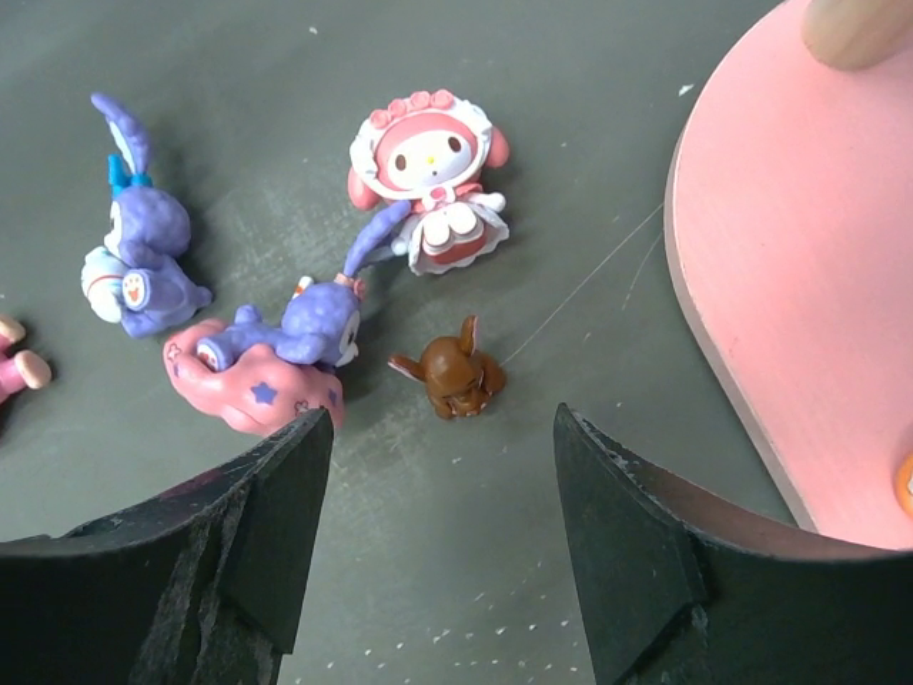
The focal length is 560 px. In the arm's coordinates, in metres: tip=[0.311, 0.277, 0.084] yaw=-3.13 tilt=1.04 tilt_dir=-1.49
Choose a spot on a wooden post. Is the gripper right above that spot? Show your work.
Wooden post: at (848, 34)
Going straight down, the gripper lands at: (465, 428)
Offset right in the image ≈ 0.122 m
Offset up in the image ≈ 0.119 m
Image right, in the arm's axes = (cos(yaw), sin(yaw)) = (cos(-3.13), sin(-3.13)) = (-1.000, -0.012)
Image up, in the arm's axes = (-sin(yaw), cos(yaw)) = (0.012, -1.000)
Move = offset right * image right + offset up * image up = 0.122 * (-1.000, -0.012) + 0.119 * (0.012, -1.000) = (-0.121, -0.120) m
Target = tip + move = (0.311, 0.277) + (-0.121, -0.120) = (0.190, 0.157) m
Length of the move = sqrt((-0.121)^2 + (-0.120)^2) = 0.170 m
Lined up (within 0.02 m)? 0.170 >= 0.02, so no
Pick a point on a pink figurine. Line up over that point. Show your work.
Pink figurine: at (261, 391)
Going straight down, the gripper lands at: (465, 428)
Offset right in the image ≈ -0.058 m
Offset up in the image ≈ 0.010 m
Image right, in the arm's axes = (cos(yaw), sin(yaw)) = (cos(-3.13), sin(-3.13)) = (-1.000, -0.012)
Image up, in the arm's axes = (-sin(yaw), cos(yaw)) = (0.012, -1.000)
Move = offset right * image right + offset up * image up = -0.058 * (-1.000, -0.012) + 0.010 * (0.012, -1.000) = (0.058, -0.009) m
Target = tip + move = (0.311, 0.277) + (0.058, -0.009) = (0.369, 0.268) m
Length of the move = sqrt(0.058^2 + (-0.009)^2) = 0.059 m
Lined up already (within 0.02 m)? 0.059 >= 0.02, so no
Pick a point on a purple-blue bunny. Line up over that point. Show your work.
Purple-blue bunny: at (147, 236)
Going straight down, the gripper lands at: (465, 428)
Offset right in the image ≈ -0.118 m
Offset up in the image ≈ 0.070 m
Image right, in the arm's axes = (cos(yaw), sin(yaw)) = (cos(-3.13), sin(-3.13)) = (-1.000, -0.012)
Image up, in the arm's axes = (-sin(yaw), cos(yaw)) = (0.012, -1.000)
Move = offset right * image right + offset up * image up = -0.118 * (-1.000, -0.012) + 0.070 * (0.012, -1.000) = (0.119, -0.069) m
Target = tip + move = (0.311, 0.277) + (0.119, -0.069) = (0.430, 0.208) m
Length of the move = sqrt(0.119^2 + (-0.069)^2) = 0.138 m
Lined up already (within 0.02 m)? 0.138 >= 0.02, so no
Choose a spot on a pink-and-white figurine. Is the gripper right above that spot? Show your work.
Pink-and-white figurine: at (422, 150)
Going straight down, the gripper lands at: (465, 428)
Offset right in the image ≈ -0.011 m
Offset up in the image ≈ 0.093 m
Image right, in the arm's axes = (cos(yaw), sin(yaw)) = (cos(-3.13), sin(-3.13)) = (-1.000, -0.012)
Image up, in the arm's axes = (-sin(yaw), cos(yaw)) = (0.012, -1.000)
Move = offset right * image right + offset up * image up = -0.011 * (-1.000, -0.012) + 0.093 * (0.012, -1.000) = (0.012, -0.093) m
Target = tip + move = (0.311, 0.277) + (0.012, -0.093) = (0.323, 0.184) m
Length of the move = sqrt(0.012^2 + (-0.093)^2) = 0.094 m
Lined up (within 0.02 m)? 0.094 >= 0.02, so no
